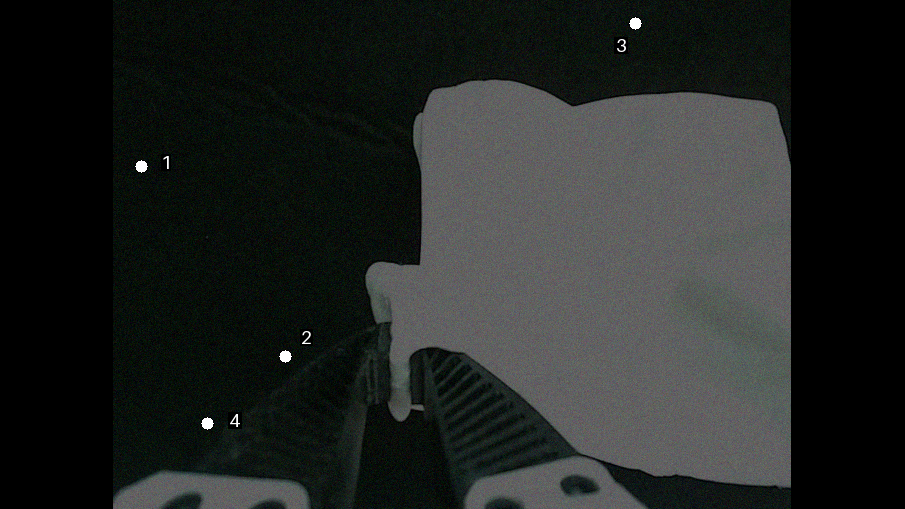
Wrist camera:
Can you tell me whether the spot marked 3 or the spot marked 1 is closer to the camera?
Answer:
The spot marked 3.
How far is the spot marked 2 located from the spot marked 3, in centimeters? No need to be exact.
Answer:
Around 21 cm.
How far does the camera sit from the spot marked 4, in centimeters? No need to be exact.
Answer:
Around 24 cm.
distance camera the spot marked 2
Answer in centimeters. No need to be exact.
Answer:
Around 23 cm.
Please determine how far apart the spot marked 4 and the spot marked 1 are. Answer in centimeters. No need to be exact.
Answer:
Around 13 cm.
